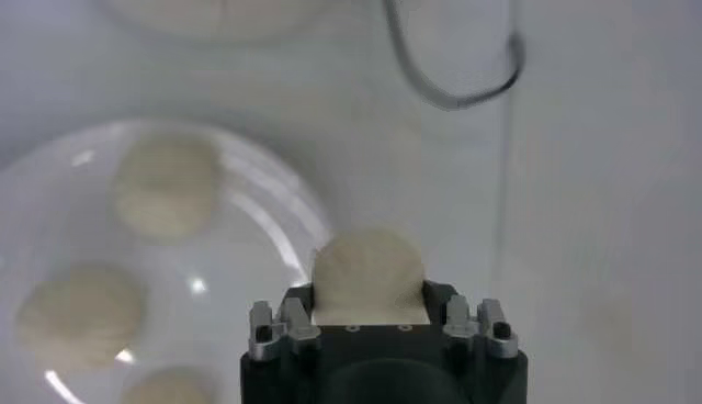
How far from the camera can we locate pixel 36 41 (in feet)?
0.97

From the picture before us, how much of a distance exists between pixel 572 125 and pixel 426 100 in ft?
0.73

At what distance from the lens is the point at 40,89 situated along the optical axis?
0.30 metres

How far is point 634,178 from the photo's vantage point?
0.52 meters

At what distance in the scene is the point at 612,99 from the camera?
51.1 cm

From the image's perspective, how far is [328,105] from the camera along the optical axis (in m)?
0.38

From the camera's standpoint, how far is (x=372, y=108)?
1.295 ft

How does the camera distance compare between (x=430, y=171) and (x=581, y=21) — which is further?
(x=581, y=21)

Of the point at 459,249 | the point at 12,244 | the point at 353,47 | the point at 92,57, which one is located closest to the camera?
the point at 12,244

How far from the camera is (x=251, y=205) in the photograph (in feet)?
1.12

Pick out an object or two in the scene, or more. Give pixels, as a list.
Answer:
- cord [451,100]
- baozi [368,275]

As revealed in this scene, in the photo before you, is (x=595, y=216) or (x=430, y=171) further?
(x=595, y=216)

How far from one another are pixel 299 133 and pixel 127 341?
0.24 metres

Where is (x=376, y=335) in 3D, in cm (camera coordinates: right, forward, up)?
(1.0, 15.5, -5.4)

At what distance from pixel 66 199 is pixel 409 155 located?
323mm

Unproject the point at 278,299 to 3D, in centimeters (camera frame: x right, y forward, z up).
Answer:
(-7.3, 34.7, -8.7)

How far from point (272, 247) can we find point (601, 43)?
0.53 m

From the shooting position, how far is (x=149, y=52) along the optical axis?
1.060 feet
